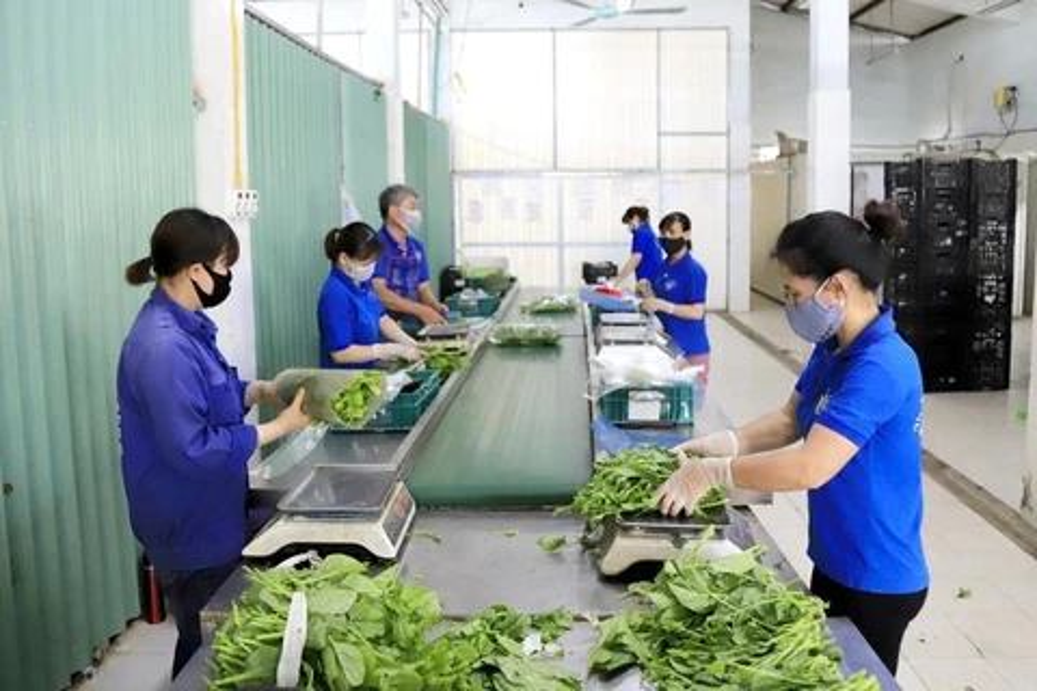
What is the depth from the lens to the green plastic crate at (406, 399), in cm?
335.0
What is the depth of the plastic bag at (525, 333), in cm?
536.7
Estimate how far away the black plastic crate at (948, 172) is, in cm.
814.8
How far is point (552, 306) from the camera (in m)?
7.148
